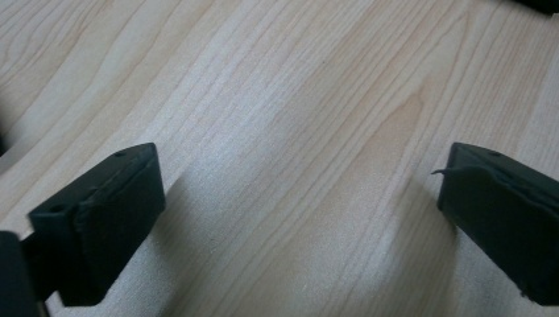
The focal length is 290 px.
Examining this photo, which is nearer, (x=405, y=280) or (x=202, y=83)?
(x=405, y=280)

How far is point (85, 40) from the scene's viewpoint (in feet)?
0.41

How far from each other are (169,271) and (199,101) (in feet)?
0.20

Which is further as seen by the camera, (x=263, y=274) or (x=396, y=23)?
(x=396, y=23)

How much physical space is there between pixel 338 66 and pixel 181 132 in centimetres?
6.8

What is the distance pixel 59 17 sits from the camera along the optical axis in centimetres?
12.9

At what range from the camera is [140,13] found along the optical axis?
5.11 inches

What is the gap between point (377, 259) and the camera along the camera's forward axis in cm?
8.9

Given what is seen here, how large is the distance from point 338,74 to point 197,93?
5.7 centimetres

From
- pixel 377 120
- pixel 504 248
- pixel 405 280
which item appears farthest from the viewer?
pixel 377 120

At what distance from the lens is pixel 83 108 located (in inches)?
4.32

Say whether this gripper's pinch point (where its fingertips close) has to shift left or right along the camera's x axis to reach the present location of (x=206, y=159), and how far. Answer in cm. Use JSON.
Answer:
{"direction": "left", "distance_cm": 3.6}

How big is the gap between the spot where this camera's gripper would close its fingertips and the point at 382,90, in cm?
4.2

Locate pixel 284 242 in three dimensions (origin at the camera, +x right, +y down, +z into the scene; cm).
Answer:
(0.1, 2.7, 9.1)

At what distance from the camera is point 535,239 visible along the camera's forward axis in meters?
0.06

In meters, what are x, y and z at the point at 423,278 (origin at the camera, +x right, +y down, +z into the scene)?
(0.044, 0.037, 0.087)

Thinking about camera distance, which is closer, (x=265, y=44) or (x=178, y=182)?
(x=178, y=182)

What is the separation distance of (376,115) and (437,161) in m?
0.03

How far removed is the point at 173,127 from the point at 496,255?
105 millimetres

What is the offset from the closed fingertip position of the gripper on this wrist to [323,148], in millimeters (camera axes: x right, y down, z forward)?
(6, -6, -8)

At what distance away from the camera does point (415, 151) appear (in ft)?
0.34

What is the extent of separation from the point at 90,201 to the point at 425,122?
10.8 centimetres

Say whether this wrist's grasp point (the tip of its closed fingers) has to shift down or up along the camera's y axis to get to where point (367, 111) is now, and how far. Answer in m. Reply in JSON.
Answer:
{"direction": "up", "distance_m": 0.020}

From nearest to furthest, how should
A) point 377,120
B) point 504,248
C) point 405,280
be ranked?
1. point 504,248
2. point 405,280
3. point 377,120

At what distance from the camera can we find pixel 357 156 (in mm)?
102

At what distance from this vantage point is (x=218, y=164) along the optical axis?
0.332 feet

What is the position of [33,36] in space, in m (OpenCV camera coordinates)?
(-0.108, -0.054, 0.125)
